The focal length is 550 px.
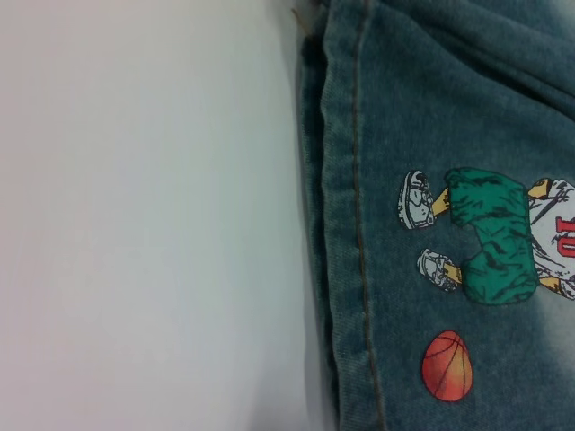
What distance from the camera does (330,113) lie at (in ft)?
0.64

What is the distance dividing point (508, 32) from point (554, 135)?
0.06m

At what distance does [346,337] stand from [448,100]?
10.7cm

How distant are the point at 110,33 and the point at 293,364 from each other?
0.12 meters

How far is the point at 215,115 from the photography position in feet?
0.59

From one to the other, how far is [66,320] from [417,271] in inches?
4.94

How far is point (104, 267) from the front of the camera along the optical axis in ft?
0.51

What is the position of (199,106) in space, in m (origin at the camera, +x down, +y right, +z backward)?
(-0.036, -0.026, -0.176)

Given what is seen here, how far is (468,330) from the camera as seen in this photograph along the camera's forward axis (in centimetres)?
22.0

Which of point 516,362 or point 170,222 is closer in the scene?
point 170,222

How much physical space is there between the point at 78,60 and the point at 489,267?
0.17 meters

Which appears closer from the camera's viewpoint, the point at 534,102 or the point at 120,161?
the point at 120,161

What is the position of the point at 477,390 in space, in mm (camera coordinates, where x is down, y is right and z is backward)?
(68, 77, -217)

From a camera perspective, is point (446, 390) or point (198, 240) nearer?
point (198, 240)

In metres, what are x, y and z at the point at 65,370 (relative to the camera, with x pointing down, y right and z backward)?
(0.041, -0.058, -0.147)

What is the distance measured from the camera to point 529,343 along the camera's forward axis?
0.784 ft

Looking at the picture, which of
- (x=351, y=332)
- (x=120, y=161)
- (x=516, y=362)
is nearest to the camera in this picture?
(x=120, y=161)

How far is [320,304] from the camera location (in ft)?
0.63

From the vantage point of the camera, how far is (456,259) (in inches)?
8.73

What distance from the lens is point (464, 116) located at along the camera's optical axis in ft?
0.76

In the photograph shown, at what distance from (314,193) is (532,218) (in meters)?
0.12

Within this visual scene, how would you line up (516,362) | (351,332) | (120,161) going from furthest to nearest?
(516,362)
(351,332)
(120,161)

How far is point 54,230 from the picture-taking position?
0.15 metres
